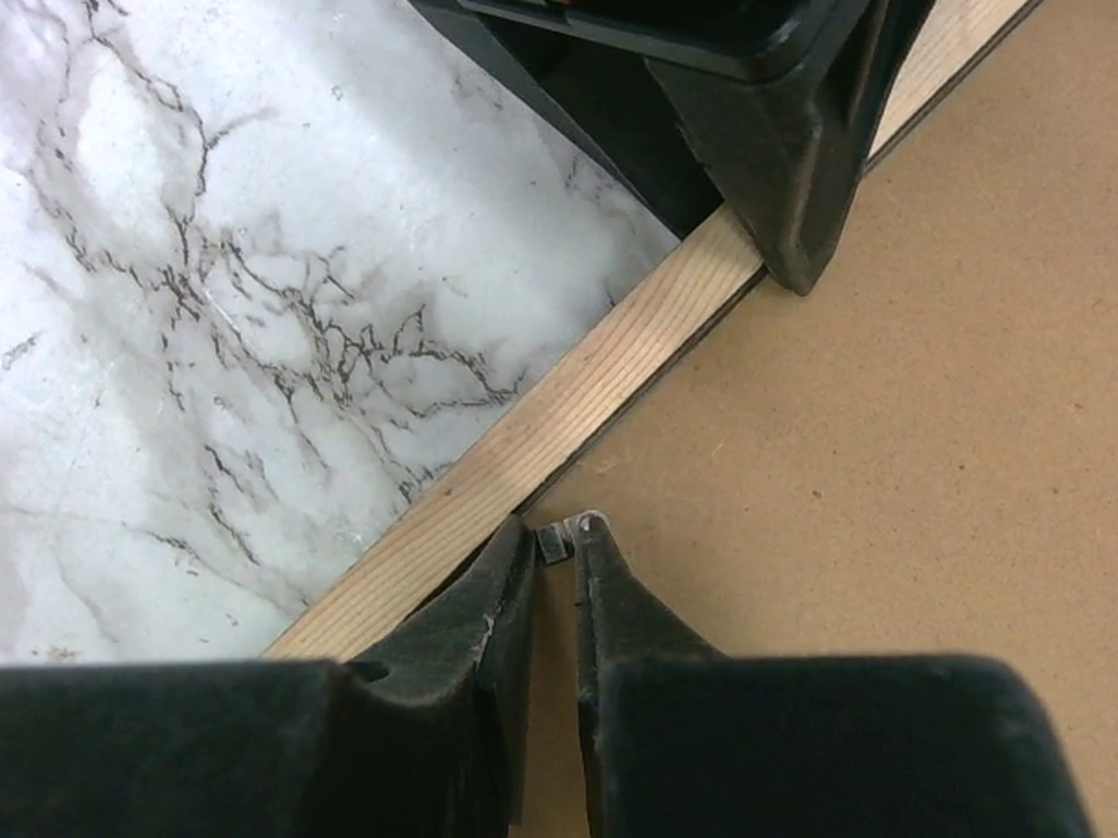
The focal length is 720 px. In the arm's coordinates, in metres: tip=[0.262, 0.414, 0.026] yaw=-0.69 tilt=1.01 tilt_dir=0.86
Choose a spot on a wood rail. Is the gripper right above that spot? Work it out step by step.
Wood rail: pixel (535, 428)
Where the gripper would land: (567, 536)
Error right in the image ~ -0.006 m
Error up in the image ~ 0.022 m
Image right, in the arm's axes = (cos(yaw), sin(yaw)) = (cos(-0.69), sin(-0.69)) = (0.771, -0.637)
Image up, in the arm's axes = (-sin(yaw), cos(yaw)) = (0.637, 0.771)
Move = error right * image right + error up * image up = -0.006 * (0.771, -0.637) + 0.022 * (0.637, 0.771) = (0.009, 0.021) m
Goal = tip + move = (0.262, 0.414) + (0.009, 0.021) = (0.271, 0.435) m
Distance to move = sqrt(0.009**2 + 0.021**2) = 0.023 m
Lined up (within 0.02 m)? 0.023 >= 0.02, so no
